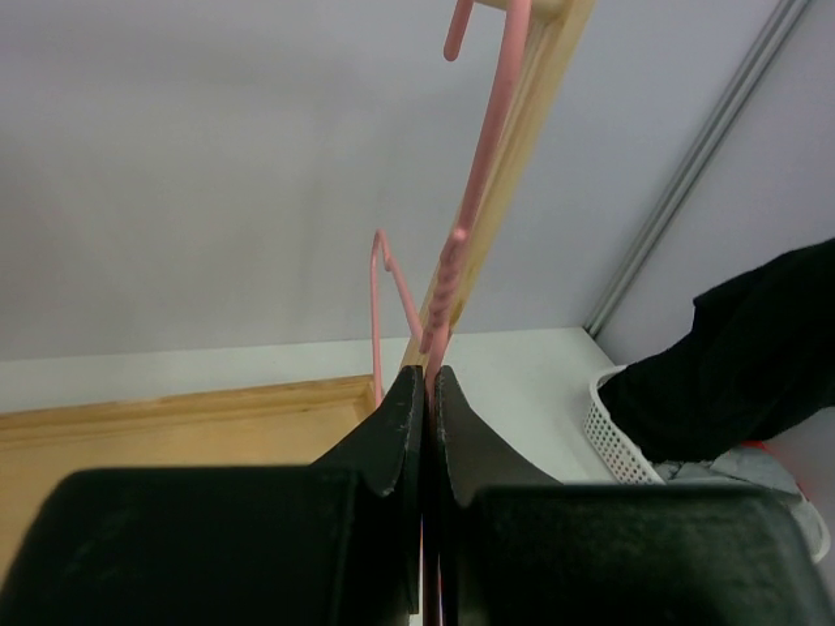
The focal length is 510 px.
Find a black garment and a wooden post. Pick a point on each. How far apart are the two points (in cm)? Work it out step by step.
Black garment: pixel (752, 371), depth ≈ 59.8 cm
Wooden post: pixel (557, 20), depth ≈ 34.9 cm
Gap in the image plane ≈ 40.2 cm
Depth gap = 59.8 - 34.9 = 24.9 cm
Total distance = √(gap in the image plane² + depth gap²) = √(40.2² + 24.9²) = 47.3 cm
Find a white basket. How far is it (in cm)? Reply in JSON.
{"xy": [624, 459], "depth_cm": 74.0}
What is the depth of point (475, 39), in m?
0.606
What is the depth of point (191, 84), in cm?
52.5
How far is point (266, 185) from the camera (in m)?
0.629
